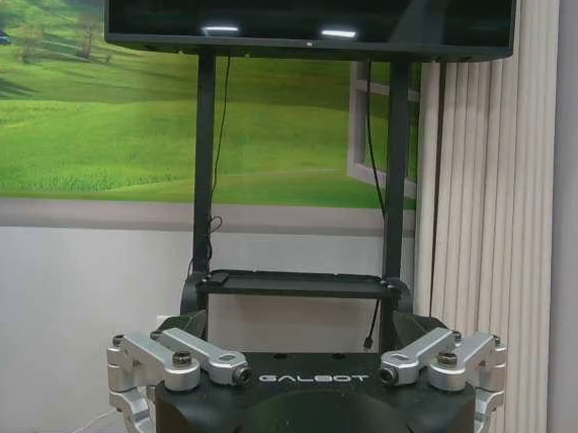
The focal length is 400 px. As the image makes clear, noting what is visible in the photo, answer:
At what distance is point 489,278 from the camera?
1.087 metres

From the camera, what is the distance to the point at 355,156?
1.210 m

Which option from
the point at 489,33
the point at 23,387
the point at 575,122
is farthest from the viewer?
the point at 23,387

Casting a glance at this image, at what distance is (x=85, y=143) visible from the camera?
1161mm

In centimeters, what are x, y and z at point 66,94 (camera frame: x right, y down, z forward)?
(-65.5, -35.9, 115.5)

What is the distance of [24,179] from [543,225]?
148.3 cm

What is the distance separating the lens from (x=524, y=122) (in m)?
1.085

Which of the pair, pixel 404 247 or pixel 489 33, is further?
pixel 404 247

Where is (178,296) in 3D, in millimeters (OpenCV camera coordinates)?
(-334, 244, 1187)

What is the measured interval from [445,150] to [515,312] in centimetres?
48.5

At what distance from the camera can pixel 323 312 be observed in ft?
3.992

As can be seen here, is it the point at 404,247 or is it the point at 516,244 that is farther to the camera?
the point at 404,247

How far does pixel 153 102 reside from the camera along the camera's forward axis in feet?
3.841

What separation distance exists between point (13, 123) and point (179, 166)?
1.639ft

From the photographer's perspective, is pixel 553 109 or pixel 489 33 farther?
pixel 553 109

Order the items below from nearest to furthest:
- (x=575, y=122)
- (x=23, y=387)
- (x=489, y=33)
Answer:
(x=489, y=33)
(x=575, y=122)
(x=23, y=387)

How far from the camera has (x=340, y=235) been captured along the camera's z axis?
1.214 metres

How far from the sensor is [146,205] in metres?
1.176

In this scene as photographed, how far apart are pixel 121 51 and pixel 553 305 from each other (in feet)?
4.701

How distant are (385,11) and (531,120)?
0.504 m

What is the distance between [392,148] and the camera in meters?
1.077

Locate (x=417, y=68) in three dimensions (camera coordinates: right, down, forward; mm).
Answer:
(376, -435, 1178)

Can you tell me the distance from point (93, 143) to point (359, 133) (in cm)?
79.3
